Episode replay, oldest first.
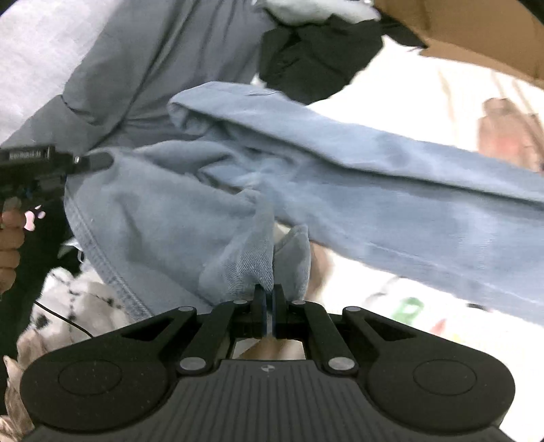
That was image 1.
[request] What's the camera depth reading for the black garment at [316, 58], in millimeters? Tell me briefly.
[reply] It's about 412 mm away.
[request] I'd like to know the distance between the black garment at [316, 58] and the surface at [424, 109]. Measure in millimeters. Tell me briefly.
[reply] Just about 237 mm.
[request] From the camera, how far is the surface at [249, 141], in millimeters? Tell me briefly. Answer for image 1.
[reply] Roughly 327 mm from the viewpoint.
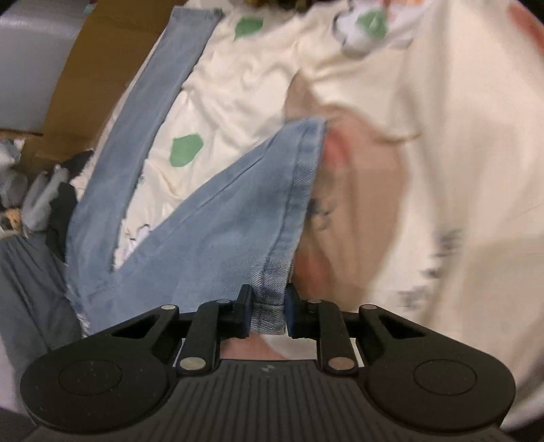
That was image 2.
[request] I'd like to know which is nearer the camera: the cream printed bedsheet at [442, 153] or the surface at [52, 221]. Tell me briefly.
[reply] Going with the cream printed bedsheet at [442, 153].
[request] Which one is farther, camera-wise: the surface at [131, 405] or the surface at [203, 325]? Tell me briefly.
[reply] My answer is the surface at [203, 325].
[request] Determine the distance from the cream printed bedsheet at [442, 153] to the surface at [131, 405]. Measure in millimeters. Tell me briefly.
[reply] About 215 mm apart.
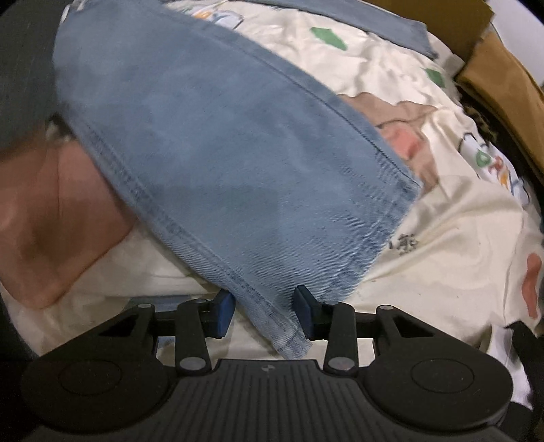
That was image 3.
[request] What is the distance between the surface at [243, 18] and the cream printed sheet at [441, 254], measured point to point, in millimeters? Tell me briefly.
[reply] Around 441 mm, point to point.
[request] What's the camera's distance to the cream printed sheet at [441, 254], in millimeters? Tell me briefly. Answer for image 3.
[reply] That's 204 mm.
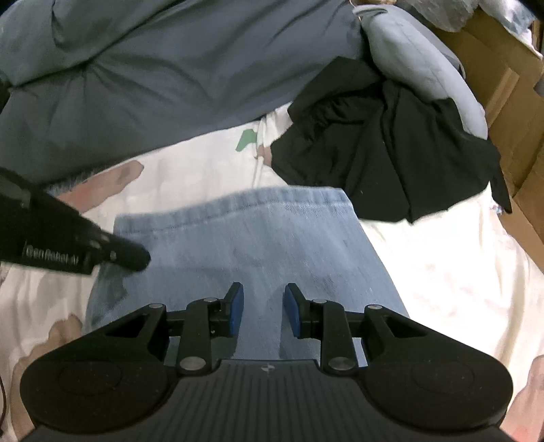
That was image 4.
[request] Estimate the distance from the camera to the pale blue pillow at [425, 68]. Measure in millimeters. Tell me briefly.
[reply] I'd say 233 mm.
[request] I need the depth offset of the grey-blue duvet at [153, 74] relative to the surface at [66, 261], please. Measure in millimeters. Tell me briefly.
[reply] The grey-blue duvet at [153, 74] is farther by 201 mm.
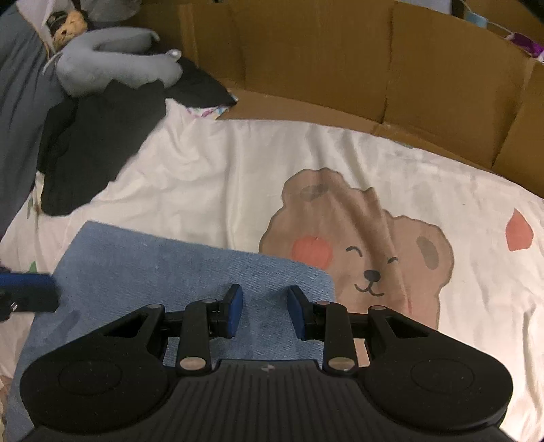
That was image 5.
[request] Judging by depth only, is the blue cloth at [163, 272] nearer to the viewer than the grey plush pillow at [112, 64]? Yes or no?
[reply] Yes
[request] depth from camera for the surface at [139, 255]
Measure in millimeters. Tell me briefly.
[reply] About 164 mm.
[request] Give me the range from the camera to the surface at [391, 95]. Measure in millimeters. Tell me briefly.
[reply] 333 mm.
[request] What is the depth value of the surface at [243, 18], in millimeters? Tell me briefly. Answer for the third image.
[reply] 307 mm, roughly.
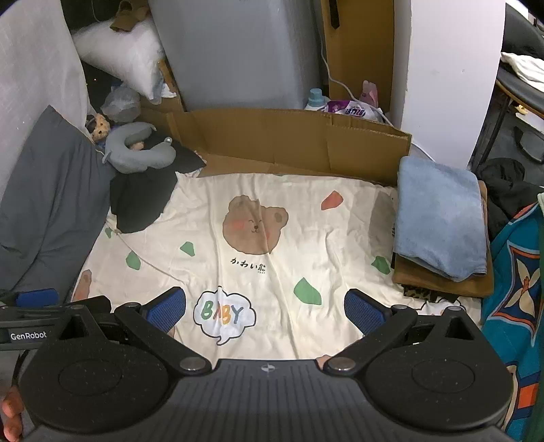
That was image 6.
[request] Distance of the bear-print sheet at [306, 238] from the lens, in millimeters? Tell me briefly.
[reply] It's about 695 mm away.
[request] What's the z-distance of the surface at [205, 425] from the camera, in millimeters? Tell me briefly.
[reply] About 37 mm.
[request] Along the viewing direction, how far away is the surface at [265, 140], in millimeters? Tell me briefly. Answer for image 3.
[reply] About 217 mm from the camera.
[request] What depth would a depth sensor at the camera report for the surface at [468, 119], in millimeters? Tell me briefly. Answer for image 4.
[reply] Its depth is about 237 mm.
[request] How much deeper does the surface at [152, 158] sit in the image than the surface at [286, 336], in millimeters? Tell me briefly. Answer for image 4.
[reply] 231 mm more distance.
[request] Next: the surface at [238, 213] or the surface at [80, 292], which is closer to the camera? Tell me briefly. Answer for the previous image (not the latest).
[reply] The surface at [80, 292], it seems.
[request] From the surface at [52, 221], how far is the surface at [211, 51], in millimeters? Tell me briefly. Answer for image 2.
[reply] It comes to 784 mm.
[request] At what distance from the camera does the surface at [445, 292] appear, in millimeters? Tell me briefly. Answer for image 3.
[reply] It's about 191 mm away.
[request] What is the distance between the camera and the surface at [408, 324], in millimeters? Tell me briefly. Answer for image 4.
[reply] I'd say 73 mm.
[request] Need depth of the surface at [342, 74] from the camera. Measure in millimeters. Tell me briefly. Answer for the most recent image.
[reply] Somewhere near 819 mm.
